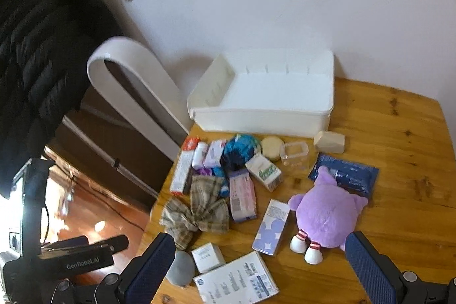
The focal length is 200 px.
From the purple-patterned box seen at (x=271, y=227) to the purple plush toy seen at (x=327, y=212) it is 88mm.
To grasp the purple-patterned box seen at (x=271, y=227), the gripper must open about 34mm.
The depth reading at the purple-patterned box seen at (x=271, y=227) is 305mm.
